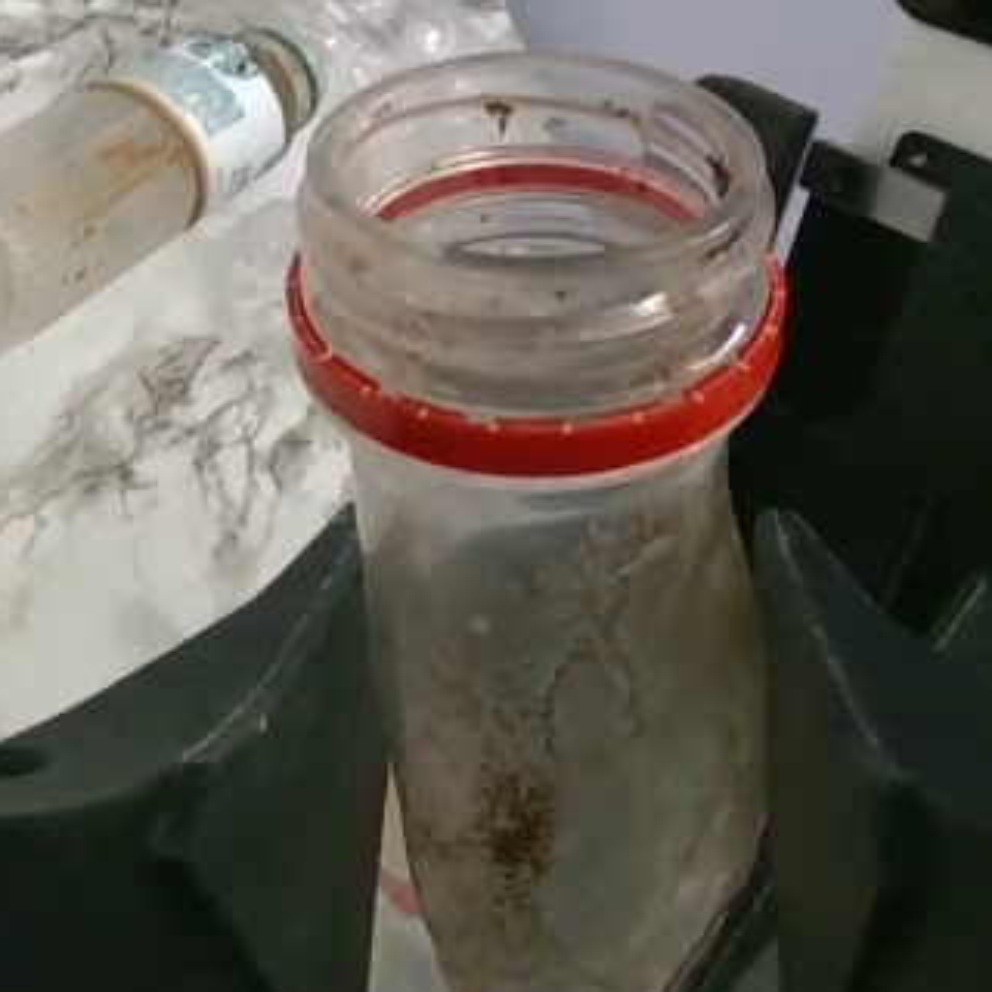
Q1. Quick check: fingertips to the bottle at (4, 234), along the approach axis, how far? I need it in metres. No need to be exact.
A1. The bottle at (4, 234): 0.16 m.

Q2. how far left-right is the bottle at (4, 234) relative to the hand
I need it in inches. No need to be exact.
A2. Something like 6 in left.

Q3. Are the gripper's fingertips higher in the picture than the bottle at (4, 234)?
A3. No.

